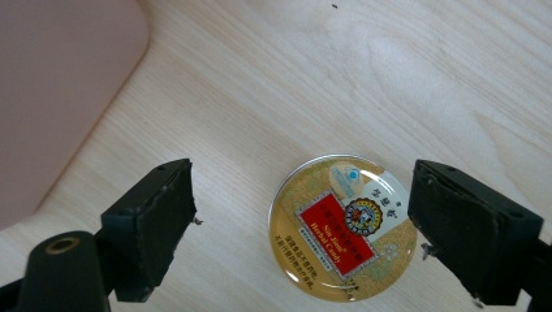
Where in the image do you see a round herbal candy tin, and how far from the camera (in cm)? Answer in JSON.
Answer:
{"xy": [345, 228], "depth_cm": 13.3}

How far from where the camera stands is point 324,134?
6.10 inches

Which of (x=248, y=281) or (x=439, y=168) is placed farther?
(x=248, y=281)

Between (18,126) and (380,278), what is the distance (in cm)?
16.8

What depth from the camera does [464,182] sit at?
0.241 feet

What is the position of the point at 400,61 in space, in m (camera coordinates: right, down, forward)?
(0.067, -0.051, 0.152)

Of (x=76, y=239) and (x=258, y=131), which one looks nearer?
(x=76, y=239)

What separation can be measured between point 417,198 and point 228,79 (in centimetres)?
11.3

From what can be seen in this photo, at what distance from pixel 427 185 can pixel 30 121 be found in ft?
0.492

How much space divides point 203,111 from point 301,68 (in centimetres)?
5.9

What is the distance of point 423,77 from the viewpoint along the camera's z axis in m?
0.151

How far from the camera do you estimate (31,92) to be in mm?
107

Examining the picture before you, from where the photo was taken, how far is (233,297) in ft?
0.526

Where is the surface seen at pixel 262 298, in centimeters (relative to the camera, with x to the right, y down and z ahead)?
(-0.7, 8.1, 15.9)

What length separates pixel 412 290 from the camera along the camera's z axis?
0.510 ft

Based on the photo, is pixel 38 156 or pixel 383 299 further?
pixel 383 299

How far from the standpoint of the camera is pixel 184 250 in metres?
0.161

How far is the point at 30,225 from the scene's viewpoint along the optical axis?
16.4 centimetres
